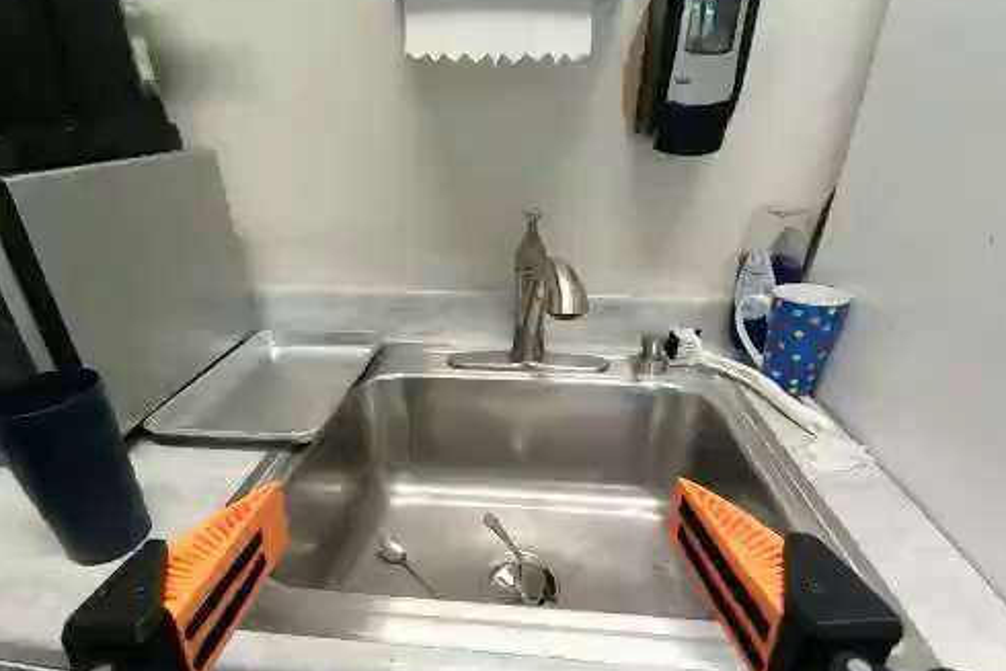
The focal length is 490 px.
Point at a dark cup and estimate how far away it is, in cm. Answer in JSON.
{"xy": [70, 466], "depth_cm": 40.4}
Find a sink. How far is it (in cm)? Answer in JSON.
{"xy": [579, 454], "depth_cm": 79.0}
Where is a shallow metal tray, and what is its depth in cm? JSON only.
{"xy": [265, 384], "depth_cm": 73.5}
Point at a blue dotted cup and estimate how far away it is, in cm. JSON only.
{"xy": [801, 337], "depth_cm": 65.0}
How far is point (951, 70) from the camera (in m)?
0.479
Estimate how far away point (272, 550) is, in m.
0.172
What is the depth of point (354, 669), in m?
0.371
